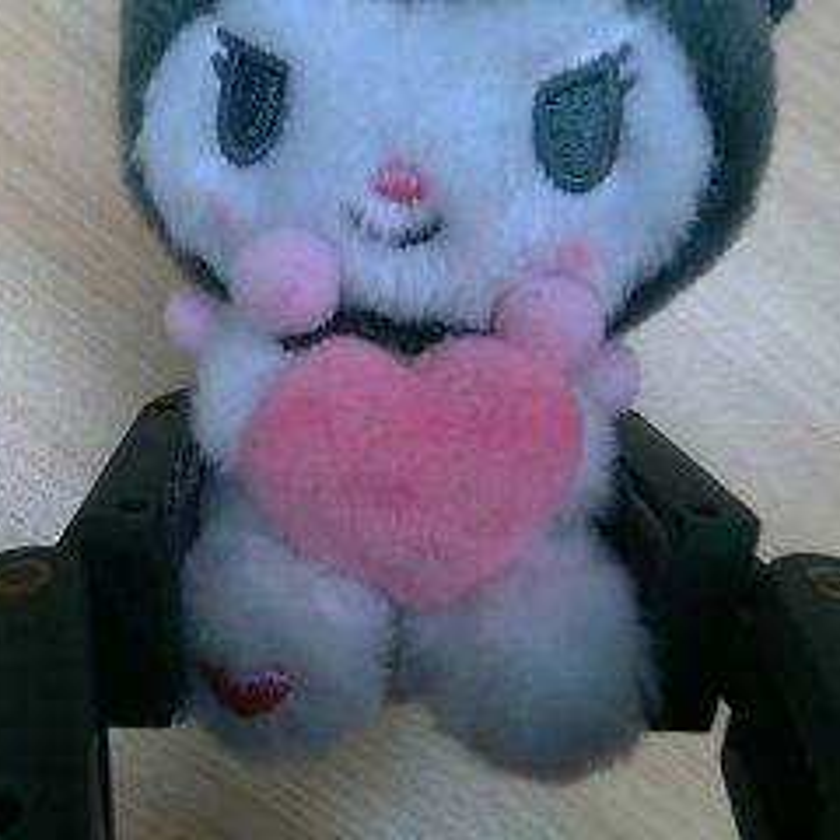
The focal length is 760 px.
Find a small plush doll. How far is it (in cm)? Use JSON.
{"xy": [449, 176], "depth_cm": 5.9}
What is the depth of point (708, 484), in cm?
7.8
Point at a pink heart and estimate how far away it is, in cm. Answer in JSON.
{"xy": [407, 460], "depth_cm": 5.9}
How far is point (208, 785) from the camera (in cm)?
12.5
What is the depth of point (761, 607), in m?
0.07
